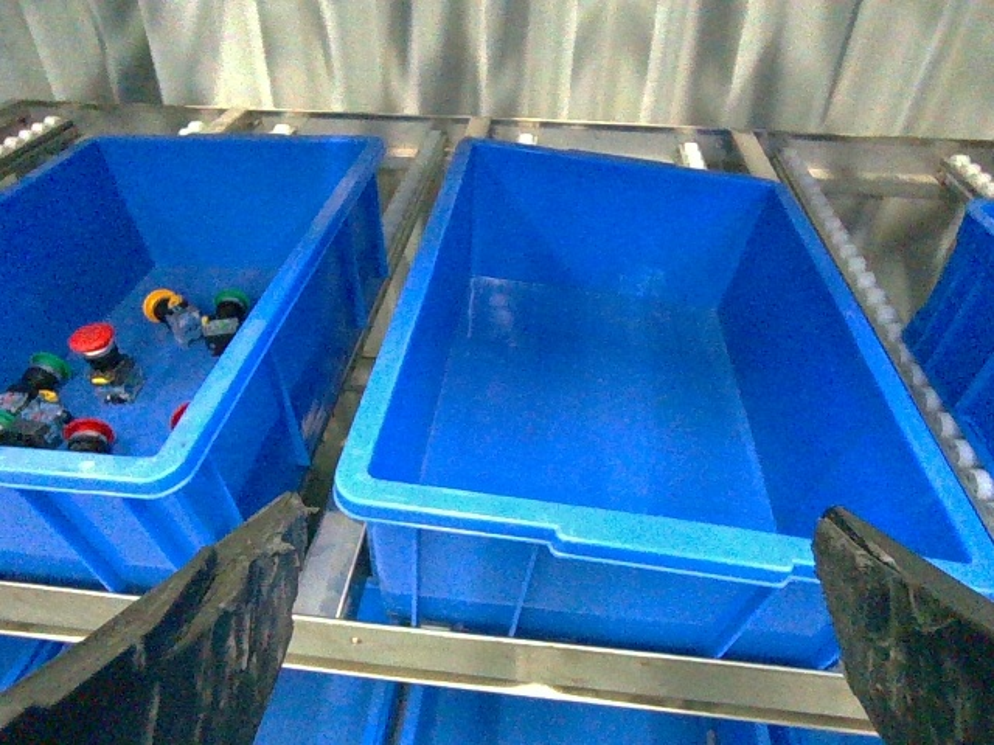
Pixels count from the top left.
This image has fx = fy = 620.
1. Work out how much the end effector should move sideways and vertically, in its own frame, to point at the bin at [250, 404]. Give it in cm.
left 17.0 centimetres, down 14.7 centimetres
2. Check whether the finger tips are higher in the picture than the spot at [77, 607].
yes
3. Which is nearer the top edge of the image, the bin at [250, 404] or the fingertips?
the bin at [250, 404]
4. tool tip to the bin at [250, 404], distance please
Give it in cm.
35.0 centimetres
